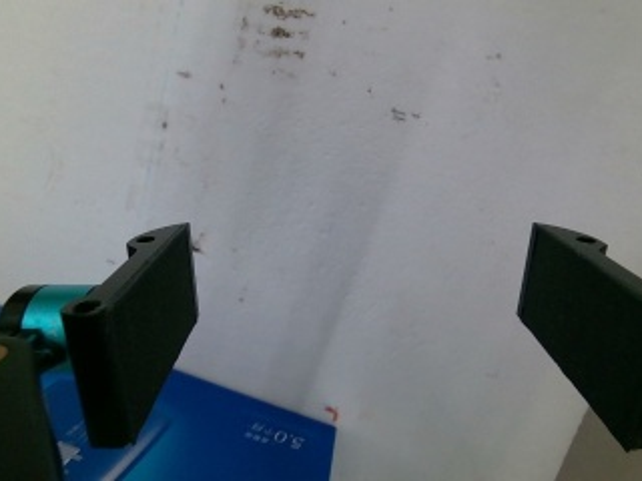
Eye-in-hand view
- pixel (462, 53) z-depth (centimetres): 23.3
- distance from camera to pixel (67, 193) (centimetres): 27.0
- pixel (317, 169) distance to camera (centimetres): 25.1
- depth of pixel (416, 383) (centimetres): 26.8
